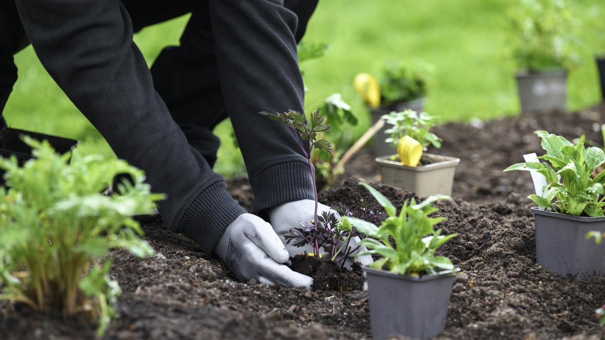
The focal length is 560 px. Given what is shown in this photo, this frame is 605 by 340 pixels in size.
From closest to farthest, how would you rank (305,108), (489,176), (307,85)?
(305,108) → (489,176) → (307,85)

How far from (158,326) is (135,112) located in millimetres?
676

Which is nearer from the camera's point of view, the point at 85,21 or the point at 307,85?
the point at 85,21

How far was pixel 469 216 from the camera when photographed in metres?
1.86

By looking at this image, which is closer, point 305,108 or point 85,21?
point 85,21

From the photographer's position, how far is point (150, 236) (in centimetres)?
171

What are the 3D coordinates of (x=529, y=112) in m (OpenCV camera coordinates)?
(1.71, -0.43, 4.21)

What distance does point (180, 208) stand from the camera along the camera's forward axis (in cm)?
154

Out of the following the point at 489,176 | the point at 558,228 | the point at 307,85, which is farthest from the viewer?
the point at 307,85

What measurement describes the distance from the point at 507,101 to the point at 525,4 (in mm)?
927

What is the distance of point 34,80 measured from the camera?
4.68m

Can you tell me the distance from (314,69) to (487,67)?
178 centimetres

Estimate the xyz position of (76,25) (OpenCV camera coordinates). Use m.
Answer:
(-0.58, -0.37, 1.43)

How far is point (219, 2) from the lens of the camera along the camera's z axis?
5.74ft

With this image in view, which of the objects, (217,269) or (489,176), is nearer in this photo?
(217,269)

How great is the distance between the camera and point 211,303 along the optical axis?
1.24m

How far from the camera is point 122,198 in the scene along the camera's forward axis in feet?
3.11

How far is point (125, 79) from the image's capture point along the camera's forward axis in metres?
1.50

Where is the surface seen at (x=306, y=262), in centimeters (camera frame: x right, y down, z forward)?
(1, 24, 147)

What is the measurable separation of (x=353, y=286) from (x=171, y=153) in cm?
61

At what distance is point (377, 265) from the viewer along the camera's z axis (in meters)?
1.16

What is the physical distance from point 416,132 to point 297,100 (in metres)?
0.56

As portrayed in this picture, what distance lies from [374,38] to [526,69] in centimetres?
240
